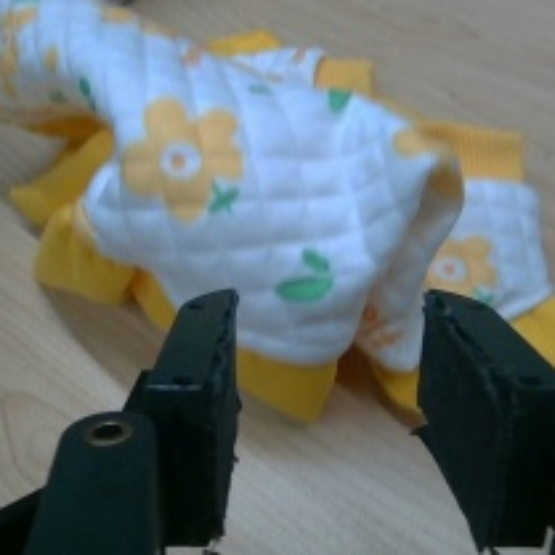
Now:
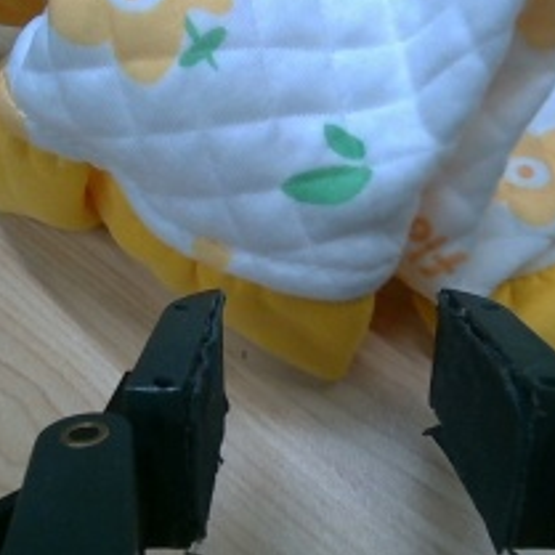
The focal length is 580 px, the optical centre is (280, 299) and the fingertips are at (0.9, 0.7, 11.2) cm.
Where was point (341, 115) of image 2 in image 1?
[313, 242]
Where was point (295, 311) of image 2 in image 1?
[282, 372]
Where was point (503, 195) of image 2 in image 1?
[431, 286]
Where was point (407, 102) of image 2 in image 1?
[356, 235]
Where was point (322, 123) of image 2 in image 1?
[301, 248]
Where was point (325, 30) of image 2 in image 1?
[303, 186]
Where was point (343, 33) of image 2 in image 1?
[316, 187]
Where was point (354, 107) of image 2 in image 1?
[322, 237]
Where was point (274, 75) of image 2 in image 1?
[270, 218]
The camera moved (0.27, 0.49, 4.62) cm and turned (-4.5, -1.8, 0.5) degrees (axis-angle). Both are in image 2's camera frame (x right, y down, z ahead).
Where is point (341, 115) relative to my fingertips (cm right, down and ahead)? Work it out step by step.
In image 1: (313, 242)
Lens distortion: small
Without the rotation = (313, 242) rotated by (4.5, 1.8, -0.5) degrees = (331, 195)
Shift in y = 195 - 115 = 80 px
Pixels from centre = 195 - 299 = -104 px
Depth = (focal length · move down - pixels from centre · move ahead) / shift = (580 · 0.49 - (-104) · 4.62) / 80 = (284.2 - (-480.48)) / 80 = 764.68 / 80 = 9.6 cm
Right of the camera = (x - centre x) · depth / focal length = (341 - 280) · 9.6 / 580 = 1.0 cm
Down from the camera = (y - centre y) · depth / focal length = (115 - 299) · 9.6 / 580 = -3.0 cm
Offset = (right, down, depth) - fingertips = (1.0, -3.0, 9.6) - (0.9, 0.7, 11.2) = (0.1, -3.7, -1.6) cm
Between the fingers? no
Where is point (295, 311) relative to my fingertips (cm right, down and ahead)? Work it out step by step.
In image 1: (282, 372)
Lens distortion: small, but there's too little parallax to triangulate reliably
Depth by eye ≈ 11.9 cm
Right of the camera = (x - centre x) · depth / focal length = (295 - 280) · 11.9 / 580 = 0.3 cm
Down from the camera = (y - centre y) · depth / focal length = (311 - 299) · 11.9 / 580 = 0.2 cm
Offset = (right, down, depth) - fingertips = (0.3, 0.2, 11.9) - (0.9, 0.7, 11.2) = (-0.6, -0.5, 0.7) cm
Between the fingers? maybe
